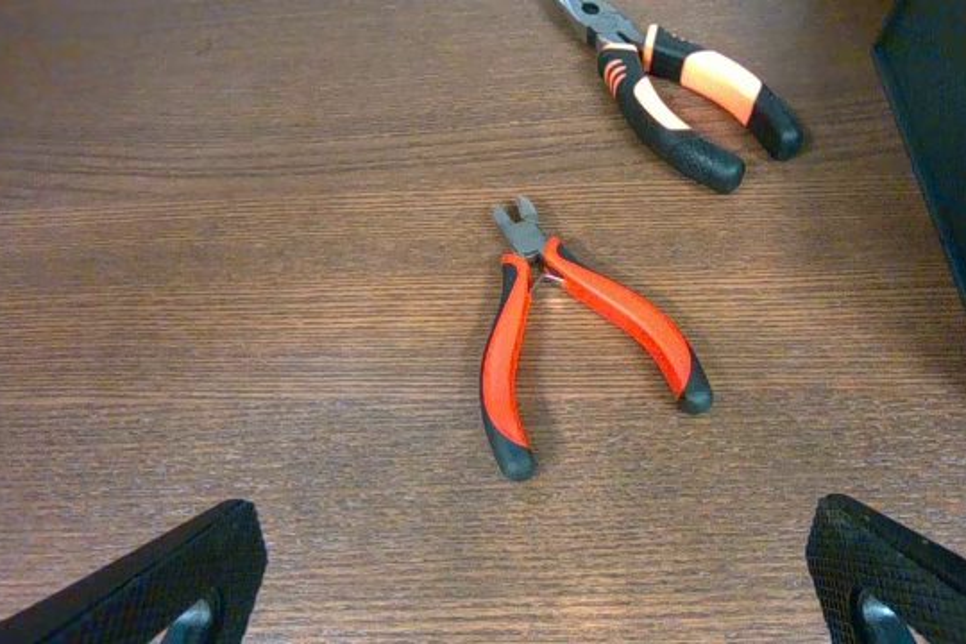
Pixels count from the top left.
The red pliers located at column 612, row 301 lies to the gripper's right.
Projected onto the approach axis, the distance from the fingertips to the red pliers located at column 612, row 301 comes to 4.5 inches.
